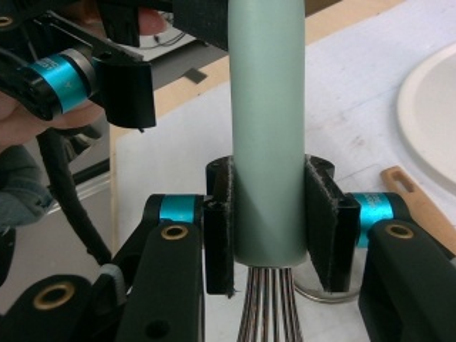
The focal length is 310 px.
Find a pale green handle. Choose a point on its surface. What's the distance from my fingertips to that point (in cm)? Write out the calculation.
Where the fingertips would meet: pixel (259, 188), depth ≈ 11.2 cm
Pale green handle: pixel (265, 20), depth ≈ 8.1 cm
Ahead = object depth - fingertip depth = 8.1 - 11.2 = -3.1 cm
Right of the fingertips ≈ -0.1 cm
Down from the fingertips ≈ -4.6 cm
Straight-line distance = sqrt(ahead^2 + right^2 + down^2) = sqrt((-3.1)^2 + (-0.1)^2 + (-4.6)^2) = 5.5 cm
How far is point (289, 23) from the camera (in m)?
0.08
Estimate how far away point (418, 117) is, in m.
0.26
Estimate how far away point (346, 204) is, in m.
0.07
